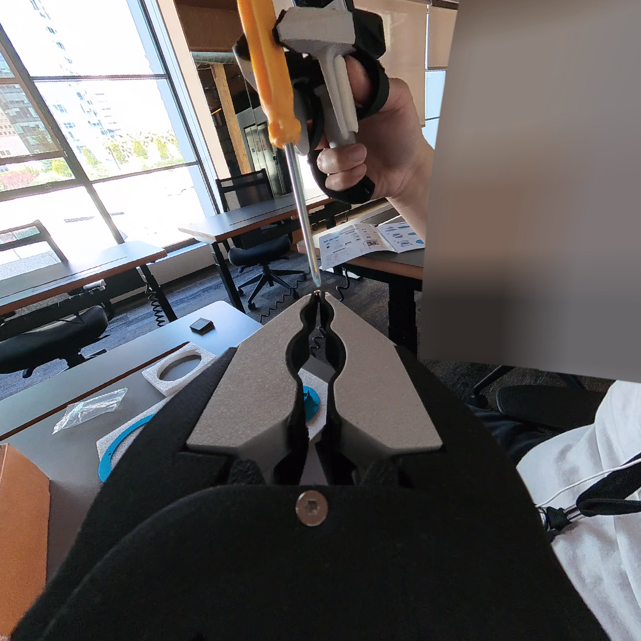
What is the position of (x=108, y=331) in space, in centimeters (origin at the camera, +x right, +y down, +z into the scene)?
(-195.7, 10.3, 248.1)

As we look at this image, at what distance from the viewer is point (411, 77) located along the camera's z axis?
186.65 inches

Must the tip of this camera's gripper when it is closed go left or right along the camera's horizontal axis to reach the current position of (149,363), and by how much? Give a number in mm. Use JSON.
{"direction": "left", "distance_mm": 387}

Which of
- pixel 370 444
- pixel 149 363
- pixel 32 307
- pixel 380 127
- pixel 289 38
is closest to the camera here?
pixel 370 444

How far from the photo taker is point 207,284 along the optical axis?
3056 mm

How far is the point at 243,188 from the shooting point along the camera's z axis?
2348 mm

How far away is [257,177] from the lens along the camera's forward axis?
232.7cm

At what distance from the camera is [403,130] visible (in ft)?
0.73

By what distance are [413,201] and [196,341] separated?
0.57 m

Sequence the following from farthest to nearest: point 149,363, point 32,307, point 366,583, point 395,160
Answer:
point 32,307, point 149,363, point 395,160, point 366,583

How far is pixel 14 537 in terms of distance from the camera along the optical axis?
276 millimetres

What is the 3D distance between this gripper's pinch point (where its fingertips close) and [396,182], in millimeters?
175

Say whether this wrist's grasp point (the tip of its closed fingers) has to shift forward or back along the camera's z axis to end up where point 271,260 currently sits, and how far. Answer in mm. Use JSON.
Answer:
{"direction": "forward", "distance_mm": 2047}

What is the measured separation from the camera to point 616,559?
20.4 centimetres

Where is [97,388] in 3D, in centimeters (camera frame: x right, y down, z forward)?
(-47.0, 14.2, 56.6)

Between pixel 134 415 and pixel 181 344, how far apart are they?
0.21m

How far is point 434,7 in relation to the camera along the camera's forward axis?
14.967 ft

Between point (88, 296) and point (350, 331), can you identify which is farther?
point (88, 296)

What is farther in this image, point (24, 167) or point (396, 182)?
point (24, 167)

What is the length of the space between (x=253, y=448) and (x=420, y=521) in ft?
0.13

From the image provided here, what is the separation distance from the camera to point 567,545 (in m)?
0.23

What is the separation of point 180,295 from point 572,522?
3250mm

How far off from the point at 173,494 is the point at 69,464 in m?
0.53

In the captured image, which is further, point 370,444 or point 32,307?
point 32,307

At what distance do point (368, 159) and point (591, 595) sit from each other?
39.1cm

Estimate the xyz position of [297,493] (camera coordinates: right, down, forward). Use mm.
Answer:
(-4, 34, 52)

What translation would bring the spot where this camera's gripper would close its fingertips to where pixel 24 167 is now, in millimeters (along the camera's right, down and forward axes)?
(-2651, -1353, 2254)
